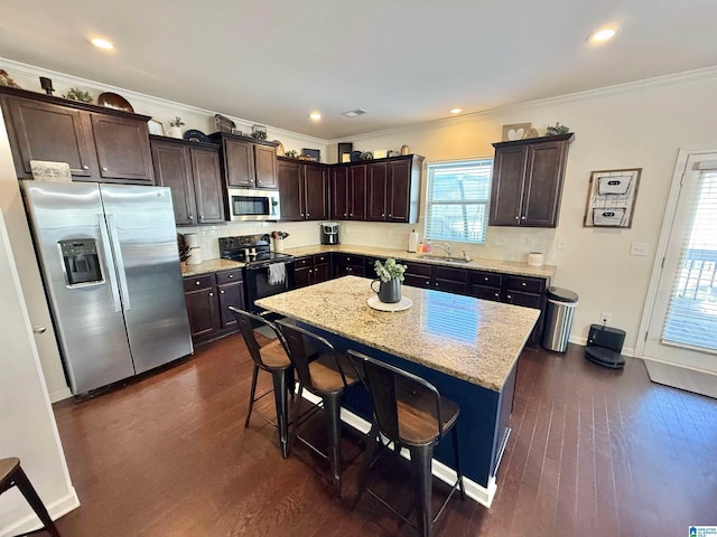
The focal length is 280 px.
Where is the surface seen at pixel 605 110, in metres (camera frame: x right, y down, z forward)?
(2.63, -1.69, 3.02)

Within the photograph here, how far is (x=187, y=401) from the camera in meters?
2.45

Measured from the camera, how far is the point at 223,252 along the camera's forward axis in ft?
13.1

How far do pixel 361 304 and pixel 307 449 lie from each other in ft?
3.46

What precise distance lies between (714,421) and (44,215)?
210 inches

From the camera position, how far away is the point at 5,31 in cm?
194

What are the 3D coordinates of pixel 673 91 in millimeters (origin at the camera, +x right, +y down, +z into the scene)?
(3026, -1704, 2717)

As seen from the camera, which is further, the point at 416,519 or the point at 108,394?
the point at 108,394

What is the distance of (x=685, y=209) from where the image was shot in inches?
110

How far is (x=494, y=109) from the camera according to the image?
358 cm

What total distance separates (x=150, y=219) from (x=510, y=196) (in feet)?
12.8

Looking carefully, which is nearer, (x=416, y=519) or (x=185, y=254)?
(x=416, y=519)

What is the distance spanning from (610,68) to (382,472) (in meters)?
3.78

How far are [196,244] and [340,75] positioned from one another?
8.49 ft

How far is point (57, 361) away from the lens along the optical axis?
240 centimetres

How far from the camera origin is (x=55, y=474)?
4.95 ft

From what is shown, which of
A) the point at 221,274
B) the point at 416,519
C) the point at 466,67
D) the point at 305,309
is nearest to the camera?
the point at 416,519

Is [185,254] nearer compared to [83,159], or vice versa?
[83,159]

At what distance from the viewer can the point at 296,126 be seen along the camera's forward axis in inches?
172

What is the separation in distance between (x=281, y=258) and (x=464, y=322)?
2915mm

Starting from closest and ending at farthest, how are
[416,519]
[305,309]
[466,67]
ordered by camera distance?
[416,519], [305,309], [466,67]

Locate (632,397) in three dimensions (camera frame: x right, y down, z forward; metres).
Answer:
(2.40, 1.13, 2.48)

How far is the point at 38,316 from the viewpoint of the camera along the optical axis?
228cm
